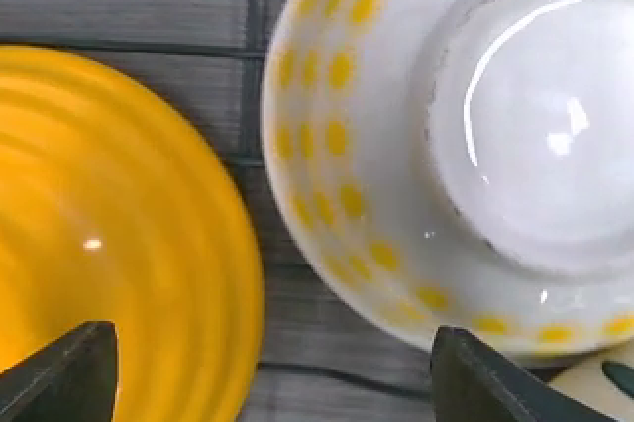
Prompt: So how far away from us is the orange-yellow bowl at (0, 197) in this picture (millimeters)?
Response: Close to 165 millimeters.

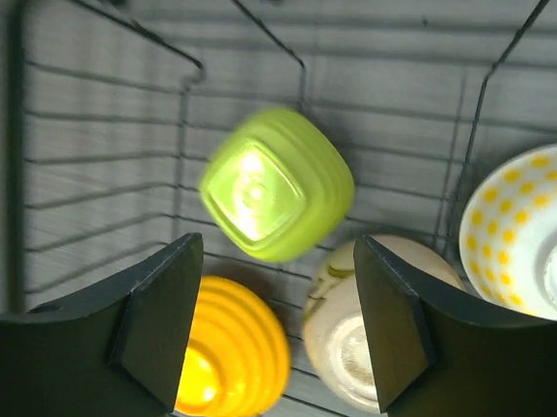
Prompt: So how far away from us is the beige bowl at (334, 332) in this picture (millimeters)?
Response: Close to 223 millimeters.

